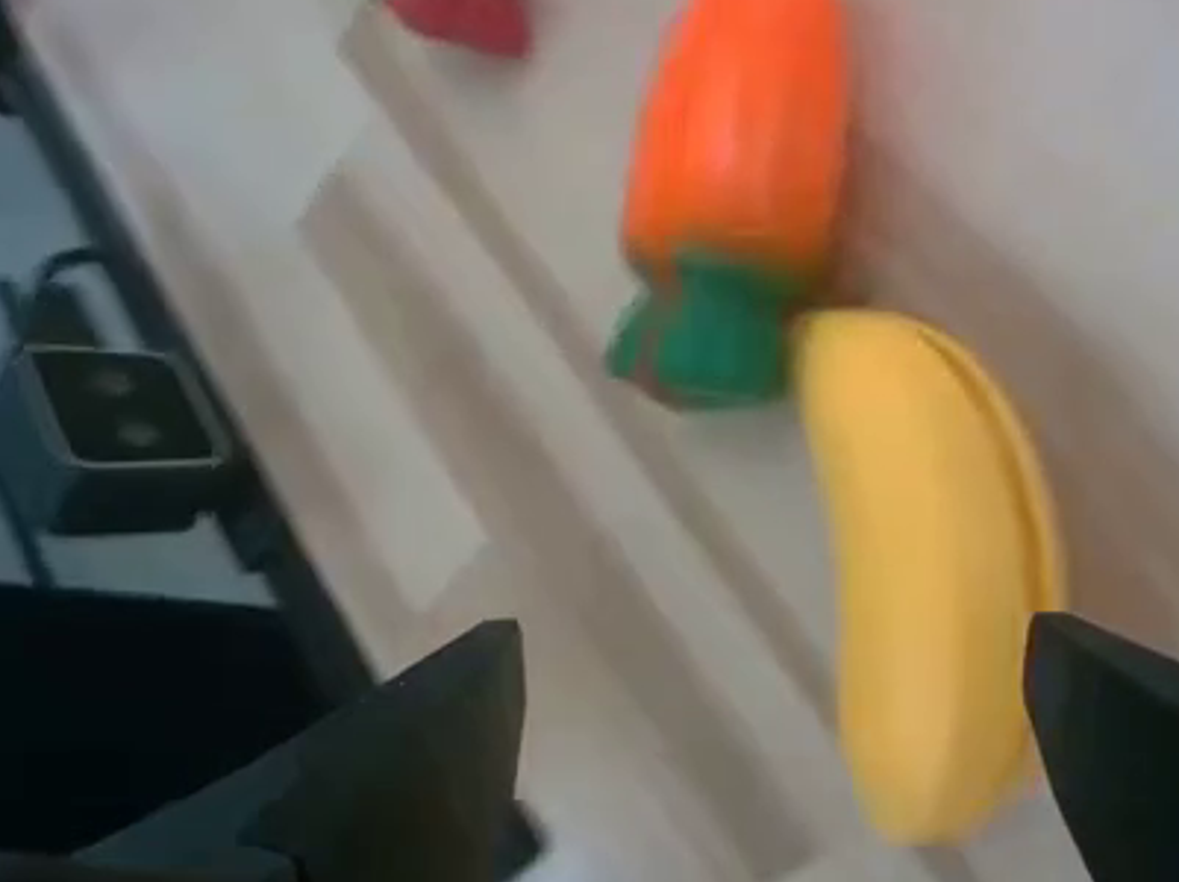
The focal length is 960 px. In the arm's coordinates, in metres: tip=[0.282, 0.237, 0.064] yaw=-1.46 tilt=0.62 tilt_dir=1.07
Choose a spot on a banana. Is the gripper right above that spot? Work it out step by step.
Banana: pixel (924, 565)
Where the gripper would land: (903, 602)
Gap right in the image ≈ 0.003 m
Gap up in the image ≈ 0.006 m
Image right, in the arm's axes = (cos(yaw), sin(yaw)) = (cos(-1.46), sin(-1.46)) = (0.111, -0.994)
Image up, in the arm's axes = (-sin(yaw), cos(yaw)) = (0.994, 0.111)
Move = gap right × image right + gap up × image up = 0.003 × (0.111, -0.994) + 0.006 × (0.994, 0.111) = (0.006, -0.002) m
Target = tip + move = (0.282, 0.237) + (0.006, -0.002) = (0.288, 0.235) m
Length of the move = √(0.006² + (-0.002)²) = 0.006 m
Lined up (within 0.02 m)? 0.006 < 0.02, so yes
